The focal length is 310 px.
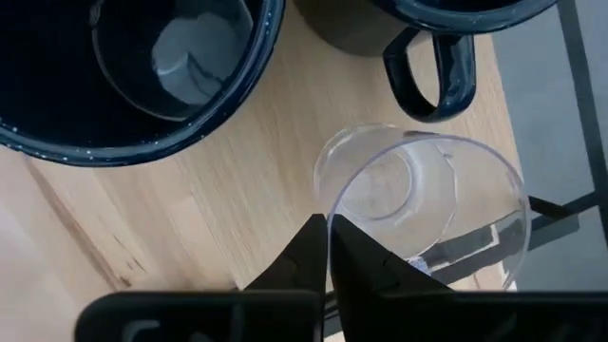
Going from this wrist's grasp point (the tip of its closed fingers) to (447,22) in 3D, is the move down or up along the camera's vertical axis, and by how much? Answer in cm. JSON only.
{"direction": "up", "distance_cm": 6.2}

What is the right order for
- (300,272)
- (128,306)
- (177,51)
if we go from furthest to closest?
(177,51), (300,272), (128,306)

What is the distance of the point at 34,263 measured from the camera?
0.32 m

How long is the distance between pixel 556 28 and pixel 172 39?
1444 millimetres

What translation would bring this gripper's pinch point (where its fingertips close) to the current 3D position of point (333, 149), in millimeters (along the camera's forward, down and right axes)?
(72, -32, 7)

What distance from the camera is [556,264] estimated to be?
1.27 metres

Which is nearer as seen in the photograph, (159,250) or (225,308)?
(225,308)

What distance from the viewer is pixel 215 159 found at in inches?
6.95

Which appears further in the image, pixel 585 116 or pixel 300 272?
pixel 585 116

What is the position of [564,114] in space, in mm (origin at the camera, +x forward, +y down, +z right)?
(1168, -226, 1002)

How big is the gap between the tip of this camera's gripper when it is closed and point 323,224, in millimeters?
15

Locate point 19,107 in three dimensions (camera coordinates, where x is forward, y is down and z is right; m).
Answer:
(0.084, -0.018, -0.078)

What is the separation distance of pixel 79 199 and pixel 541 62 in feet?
4.74

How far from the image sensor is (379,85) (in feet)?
0.59

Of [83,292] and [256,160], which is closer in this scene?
[256,160]

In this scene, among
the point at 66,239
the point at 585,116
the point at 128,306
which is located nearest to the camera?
the point at 128,306

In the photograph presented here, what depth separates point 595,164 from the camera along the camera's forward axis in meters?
1.22

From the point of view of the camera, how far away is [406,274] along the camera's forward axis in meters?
0.07

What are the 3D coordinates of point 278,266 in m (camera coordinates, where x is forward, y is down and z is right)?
(0.068, 0.020, -0.005)

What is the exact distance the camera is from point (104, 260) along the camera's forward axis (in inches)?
12.69

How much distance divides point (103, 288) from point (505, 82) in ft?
4.36

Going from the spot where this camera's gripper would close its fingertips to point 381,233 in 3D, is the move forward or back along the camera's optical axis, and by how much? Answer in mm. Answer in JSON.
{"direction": "forward", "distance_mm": 55}

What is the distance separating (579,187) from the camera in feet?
4.00

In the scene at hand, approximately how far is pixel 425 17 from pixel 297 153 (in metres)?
0.11

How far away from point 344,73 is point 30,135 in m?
0.14

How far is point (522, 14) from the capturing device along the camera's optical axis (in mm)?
89

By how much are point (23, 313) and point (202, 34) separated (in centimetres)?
36.1
